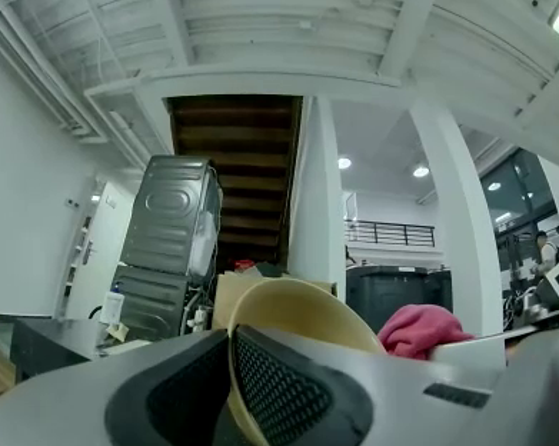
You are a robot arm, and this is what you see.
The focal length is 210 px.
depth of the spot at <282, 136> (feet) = 6.7
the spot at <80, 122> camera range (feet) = 5.1
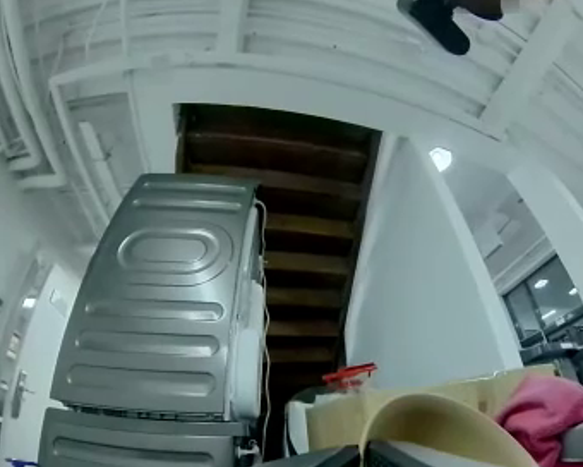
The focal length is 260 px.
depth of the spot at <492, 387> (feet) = 1.0
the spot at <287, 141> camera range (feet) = 5.5
